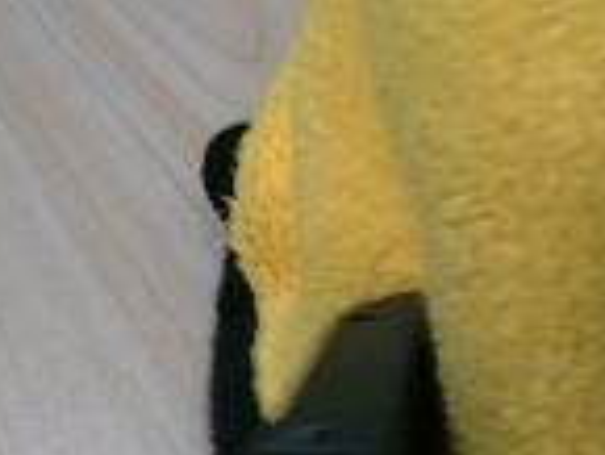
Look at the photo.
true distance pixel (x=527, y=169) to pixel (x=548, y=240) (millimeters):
7
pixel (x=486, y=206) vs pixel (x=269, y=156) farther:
pixel (x=269, y=156)
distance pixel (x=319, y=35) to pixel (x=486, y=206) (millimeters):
33
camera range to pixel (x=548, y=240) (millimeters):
79
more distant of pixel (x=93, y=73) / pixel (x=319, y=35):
pixel (x=93, y=73)
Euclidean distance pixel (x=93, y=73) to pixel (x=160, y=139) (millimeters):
28
